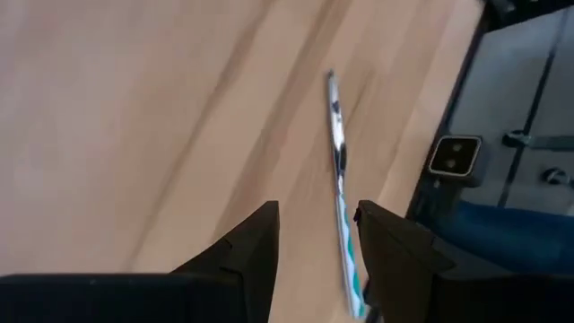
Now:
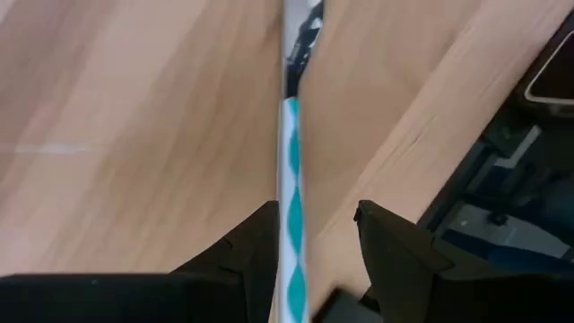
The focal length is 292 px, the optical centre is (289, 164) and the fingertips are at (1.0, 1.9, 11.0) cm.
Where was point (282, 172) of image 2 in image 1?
[342, 227]
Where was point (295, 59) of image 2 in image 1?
[340, 170]
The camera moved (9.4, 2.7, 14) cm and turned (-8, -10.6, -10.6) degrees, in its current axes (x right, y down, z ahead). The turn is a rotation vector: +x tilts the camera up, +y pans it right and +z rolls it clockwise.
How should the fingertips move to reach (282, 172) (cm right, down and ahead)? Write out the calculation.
Same point in image 1: (342, 227)
Lens distortion: small
With the camera's turn undone = (342, 227) rotated by (8, 10.6, 10.6) degrees = (389, 201)
Parallax in x = 389 - 282 = 107 px
Pixels from centre = 389 - 289 = 100 px
Depth = (focal length * move right - pixels from centre * move ahead) / parallax = (292 * 9.4 - 100 * 14) / 107 = (2744.8 - 1400) / 107 = 1344.8 / 107 = 12.6 cm
Right of the camera = (x - centre x) * depth / focal length = (282 - 289) * 12.6 / 292 = -0.3 cm
Down from the camera = (y - centre y) * depth / focal length = (172 - 164) * 12.6 / 292 = 0.3 cm
Offset = (right, down, depth) - fingertips = (-0.3, 0.3, 12.6) - (1.0, 1.9, 11.0) = (-1.3, -1.6, 1.6) cm
Would the fingertips close on that exact spot? no
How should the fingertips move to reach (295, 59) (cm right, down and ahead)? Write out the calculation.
Same point in image 1: (340, 170)
Lens distortion: small
With the camera's turn undone = (340, 170) rotated by (8, 10.6, 10.6) degrees = (400, 143)
Parallax in x = 400 - 295 = 105 px
Pixels from centre = 400 - 289 = 111 px
Depth = (focal length * move right - pixels from centre * move ahead) / parallax = (292 * 9.4 - 111 * 14) / 105 = (2744.8 - 1554) / 105 = 1190.8 / 105 = 11.3 cm
Right of the camera = (x - centre x) * depth / focal length = (295 - 289) * 11.3 / 292 = 0.2 cm
Down from the camera = (y - centre y) * depth / focal length = (59 - 164) * 11.3 / 292 = -4.1 cm
Offset = (right, down, depth) - fingertips = (0.2, -4.1, 11.3) - (1.0, 1.9, 11.0) = (-0.8, -6.0, 0.3) cm
Would the fingertips close on that exact spot? no
